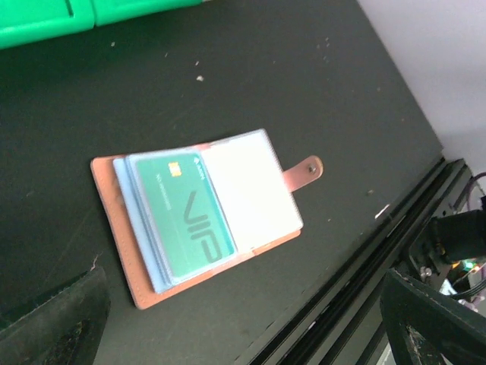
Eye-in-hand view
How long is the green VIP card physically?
9.0 cm
